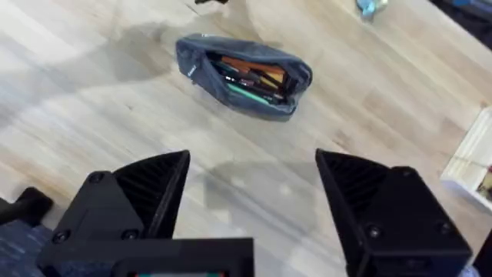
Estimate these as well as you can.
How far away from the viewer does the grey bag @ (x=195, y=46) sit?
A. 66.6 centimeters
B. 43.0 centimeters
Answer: B.
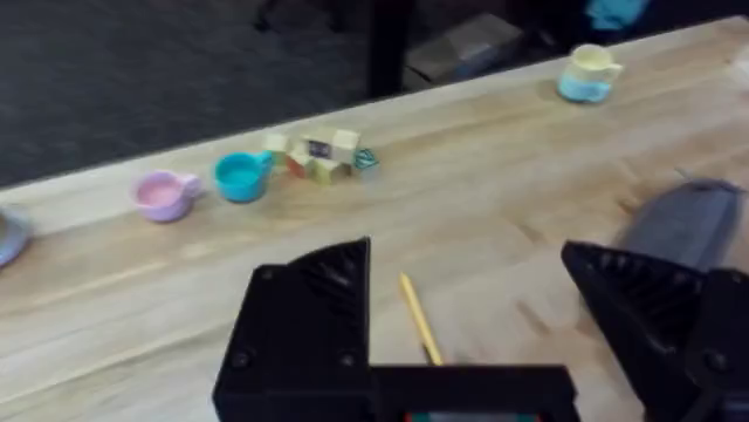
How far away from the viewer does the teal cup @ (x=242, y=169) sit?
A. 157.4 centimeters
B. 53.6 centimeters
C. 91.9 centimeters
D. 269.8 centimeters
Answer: B.
